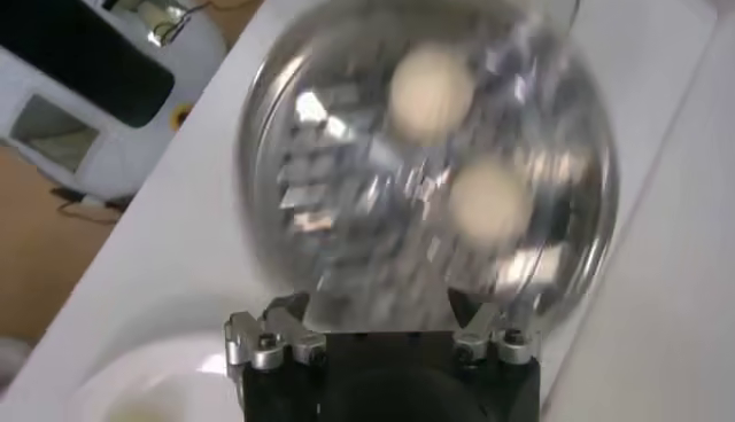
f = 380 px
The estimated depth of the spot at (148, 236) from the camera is 44.4 cm.
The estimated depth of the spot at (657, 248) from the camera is 56.0 cm.
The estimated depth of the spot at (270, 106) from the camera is 28.3 cm.
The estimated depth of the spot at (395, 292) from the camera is 33.3 cm.
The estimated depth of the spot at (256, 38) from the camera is 47.6 cm.
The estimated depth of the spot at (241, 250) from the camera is 46.1 cm.
